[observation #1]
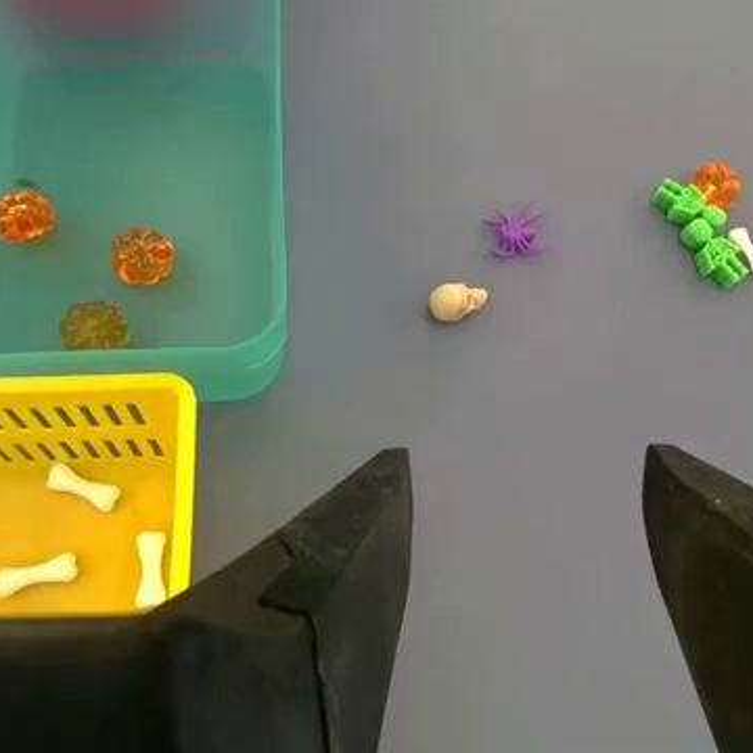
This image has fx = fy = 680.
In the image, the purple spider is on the right.
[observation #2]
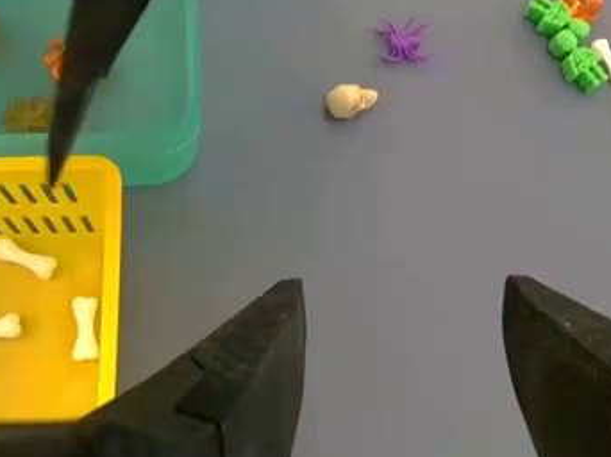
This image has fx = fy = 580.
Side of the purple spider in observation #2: right.
